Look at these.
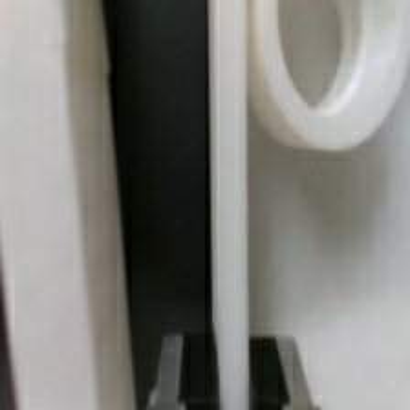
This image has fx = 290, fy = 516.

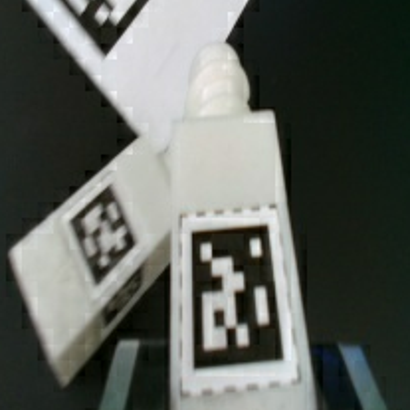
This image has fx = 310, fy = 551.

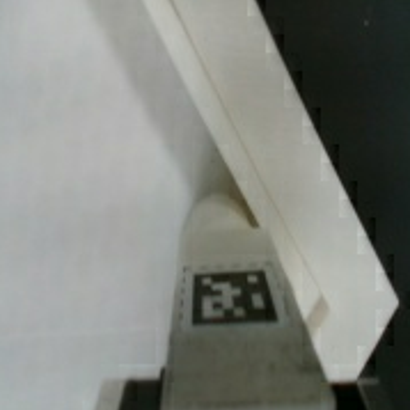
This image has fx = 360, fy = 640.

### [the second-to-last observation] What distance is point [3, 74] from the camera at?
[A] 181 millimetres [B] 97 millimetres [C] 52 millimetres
[A]

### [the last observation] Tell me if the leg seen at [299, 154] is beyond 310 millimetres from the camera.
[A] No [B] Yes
[A]

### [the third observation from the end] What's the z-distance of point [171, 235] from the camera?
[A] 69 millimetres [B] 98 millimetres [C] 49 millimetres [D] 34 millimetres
[B]

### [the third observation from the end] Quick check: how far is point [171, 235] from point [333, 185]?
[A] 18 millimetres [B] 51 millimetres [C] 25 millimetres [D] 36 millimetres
[B]

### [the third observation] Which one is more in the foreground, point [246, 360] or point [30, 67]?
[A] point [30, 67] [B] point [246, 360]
[B]

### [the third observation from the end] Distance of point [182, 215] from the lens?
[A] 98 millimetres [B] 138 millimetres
[A]

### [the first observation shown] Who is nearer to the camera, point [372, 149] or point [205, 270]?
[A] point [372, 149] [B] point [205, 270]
[A]

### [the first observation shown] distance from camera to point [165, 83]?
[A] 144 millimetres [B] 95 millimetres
[B]

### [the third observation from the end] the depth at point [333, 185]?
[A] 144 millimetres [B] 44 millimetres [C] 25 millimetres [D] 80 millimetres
[D]

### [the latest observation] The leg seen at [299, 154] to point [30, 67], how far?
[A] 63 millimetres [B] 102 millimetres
[B]

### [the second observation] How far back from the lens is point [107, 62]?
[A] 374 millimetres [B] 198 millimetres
[B]

